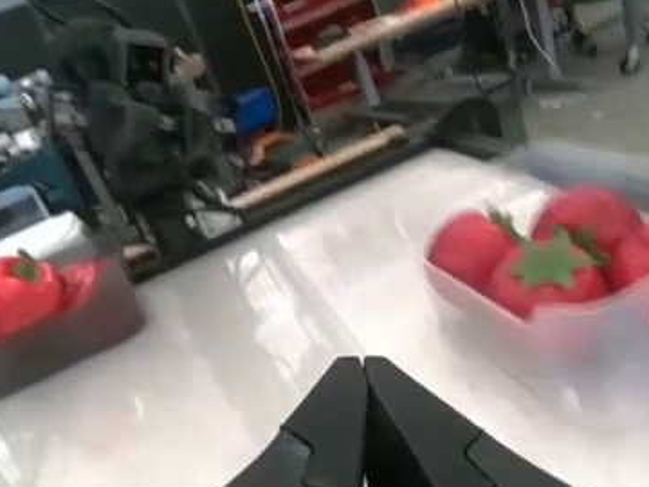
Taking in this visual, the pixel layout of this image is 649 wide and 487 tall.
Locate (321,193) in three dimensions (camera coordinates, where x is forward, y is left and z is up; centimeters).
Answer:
(77.0, 0.4, 6.4)

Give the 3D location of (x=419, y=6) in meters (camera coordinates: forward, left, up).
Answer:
(3.672, -0.577, 1.445)

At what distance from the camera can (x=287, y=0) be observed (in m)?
3.754

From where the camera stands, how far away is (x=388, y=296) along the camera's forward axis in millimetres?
487

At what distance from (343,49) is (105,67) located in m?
3.147

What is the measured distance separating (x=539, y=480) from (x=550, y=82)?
14.398ft

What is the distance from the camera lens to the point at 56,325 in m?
0.550

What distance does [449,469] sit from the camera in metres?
0.064

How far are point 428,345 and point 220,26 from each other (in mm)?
3739

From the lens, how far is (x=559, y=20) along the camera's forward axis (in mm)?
4151

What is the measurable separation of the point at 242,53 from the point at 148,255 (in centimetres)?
336.2

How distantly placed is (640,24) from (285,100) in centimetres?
228.9

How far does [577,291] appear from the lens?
314 mm

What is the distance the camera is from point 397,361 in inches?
15.89

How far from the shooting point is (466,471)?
0.064 meters

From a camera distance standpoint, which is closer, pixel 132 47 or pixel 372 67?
pixel 132 47

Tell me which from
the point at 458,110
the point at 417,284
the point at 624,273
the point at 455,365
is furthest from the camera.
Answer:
the point at 458,110

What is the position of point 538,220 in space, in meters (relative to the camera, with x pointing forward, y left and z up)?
(0.384, -0.139, 0.014)

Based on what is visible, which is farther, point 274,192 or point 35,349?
point 274,192

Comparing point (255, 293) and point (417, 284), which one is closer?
point (417, 284)

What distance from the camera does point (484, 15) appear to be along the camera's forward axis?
4.065 m

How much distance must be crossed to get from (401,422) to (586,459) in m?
0.248

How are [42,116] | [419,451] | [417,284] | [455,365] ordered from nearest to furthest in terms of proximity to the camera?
[419,451] → [455,365] → [417,284] → [42,116]
